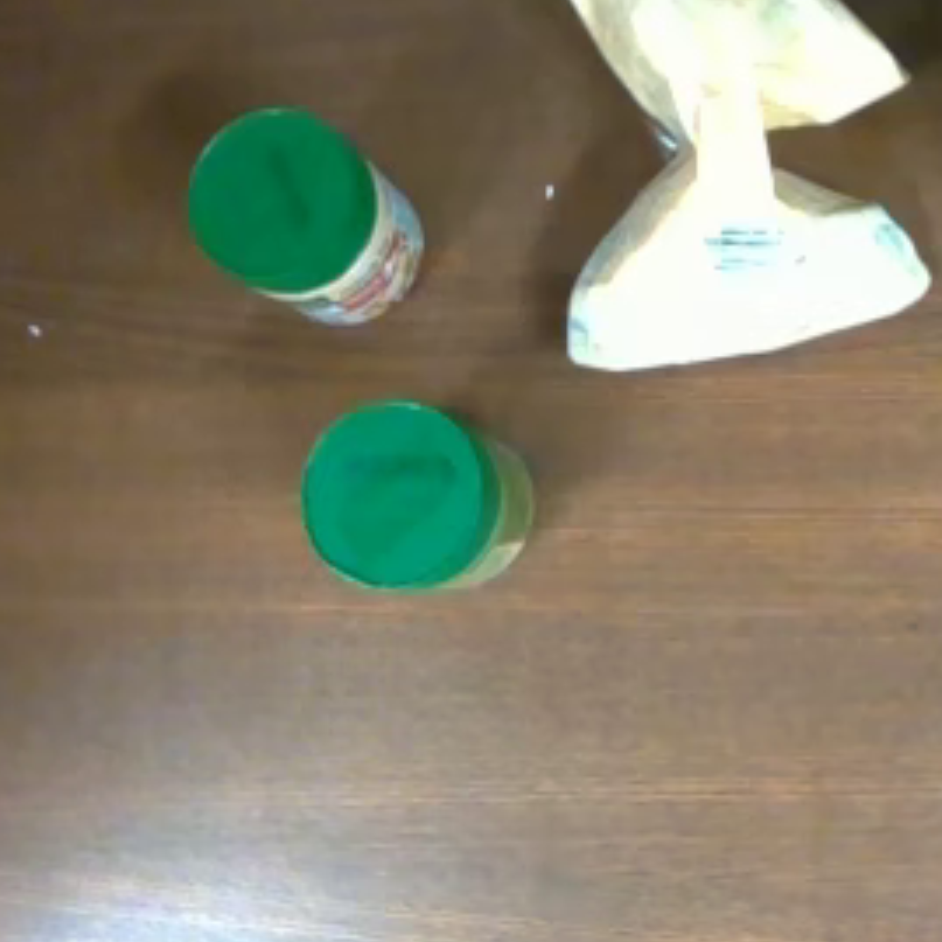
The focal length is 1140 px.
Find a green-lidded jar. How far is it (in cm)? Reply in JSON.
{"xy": [306, 225], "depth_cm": 41.5}
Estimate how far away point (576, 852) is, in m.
0.444
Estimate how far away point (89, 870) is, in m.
0.470
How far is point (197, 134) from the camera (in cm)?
52.1
